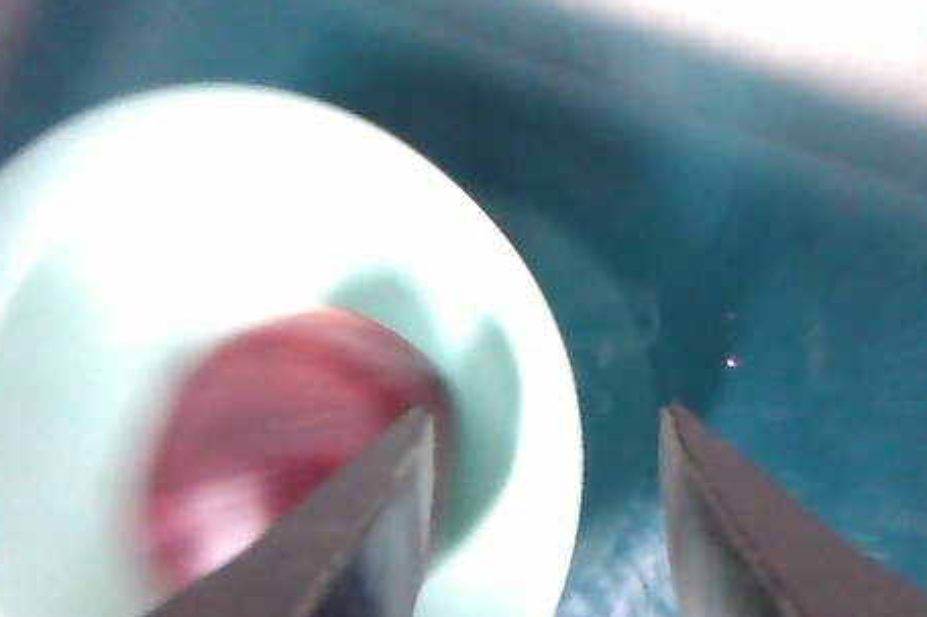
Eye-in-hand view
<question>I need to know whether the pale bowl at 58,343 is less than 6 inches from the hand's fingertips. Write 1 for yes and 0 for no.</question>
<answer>1</answer>
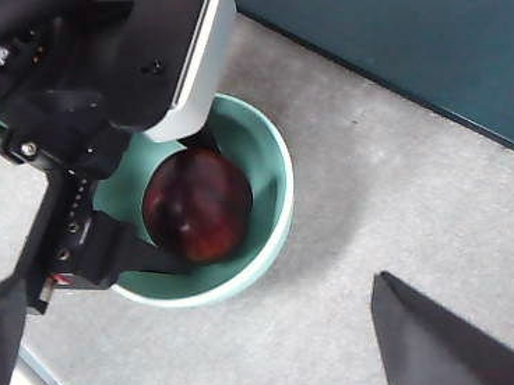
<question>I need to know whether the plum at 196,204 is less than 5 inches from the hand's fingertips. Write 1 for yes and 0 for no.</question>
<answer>0</answer>
